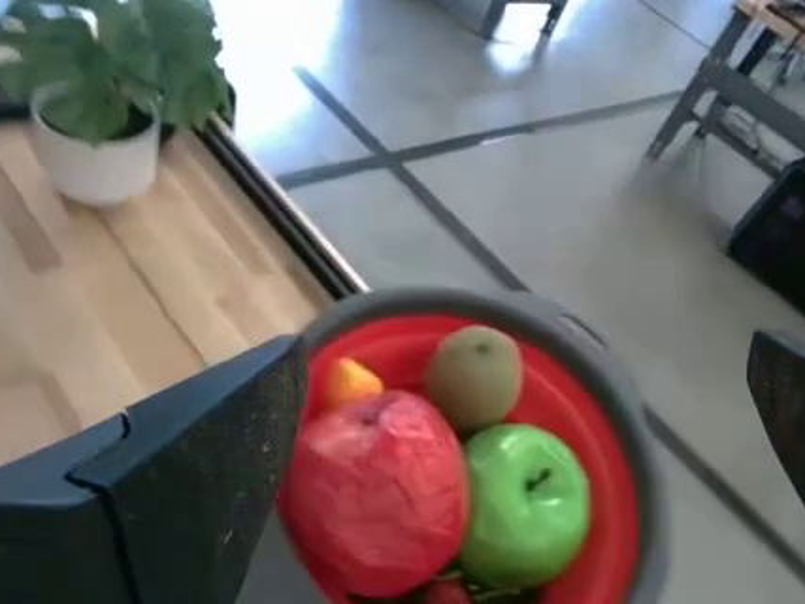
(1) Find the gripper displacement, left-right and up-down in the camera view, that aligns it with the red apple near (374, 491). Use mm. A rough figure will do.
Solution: left: 53 and down: 105
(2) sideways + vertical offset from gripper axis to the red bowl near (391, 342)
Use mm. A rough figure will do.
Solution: left: 64 and down: 107
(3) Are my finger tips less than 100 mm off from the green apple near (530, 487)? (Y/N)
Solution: N
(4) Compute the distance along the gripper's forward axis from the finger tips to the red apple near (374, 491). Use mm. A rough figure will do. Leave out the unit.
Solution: 87
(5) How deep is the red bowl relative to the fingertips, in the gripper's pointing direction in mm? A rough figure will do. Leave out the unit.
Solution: 207
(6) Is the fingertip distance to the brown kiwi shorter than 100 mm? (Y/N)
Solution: N
